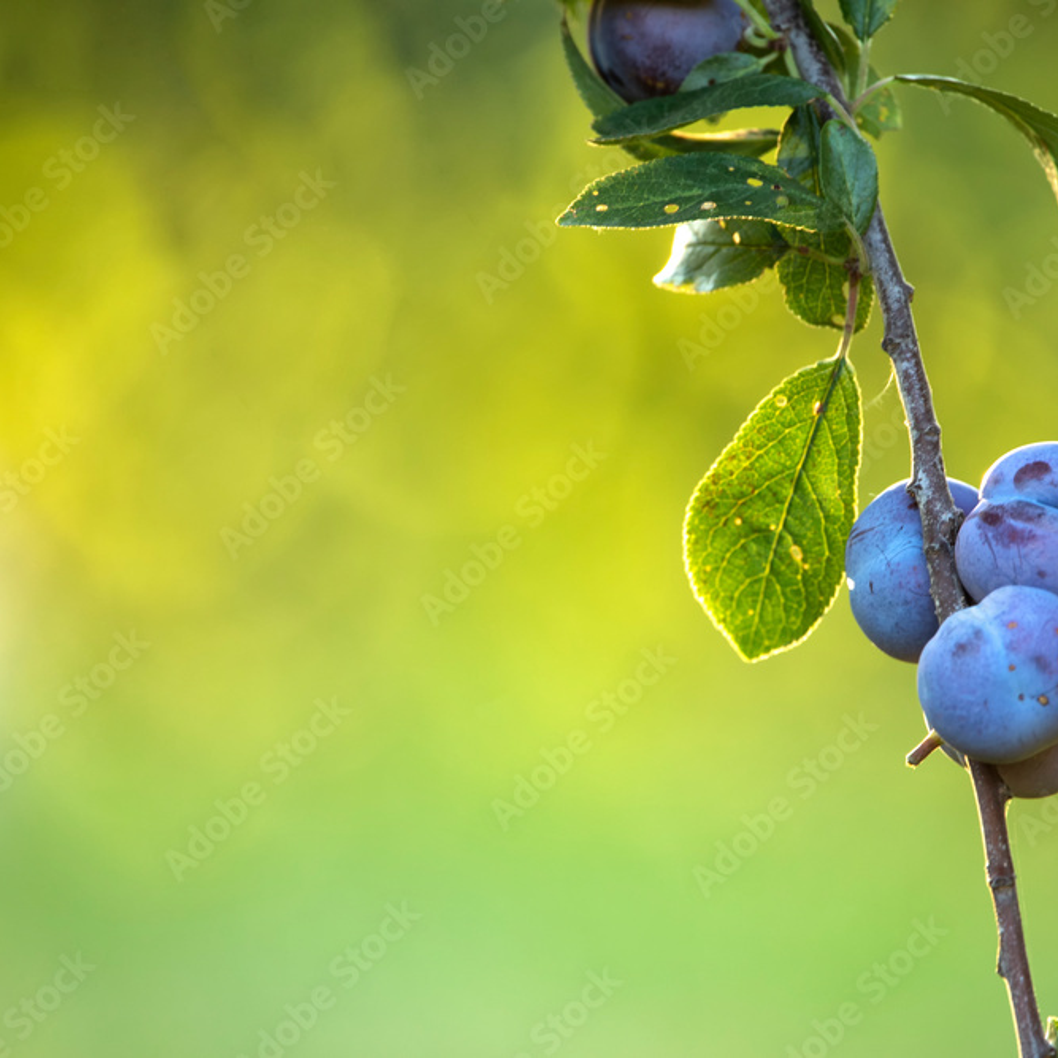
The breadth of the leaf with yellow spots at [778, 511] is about 3 cm.
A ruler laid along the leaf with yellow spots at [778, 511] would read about 5 cm.
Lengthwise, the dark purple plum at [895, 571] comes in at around 3 cm.
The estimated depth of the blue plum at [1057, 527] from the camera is 29 cm.
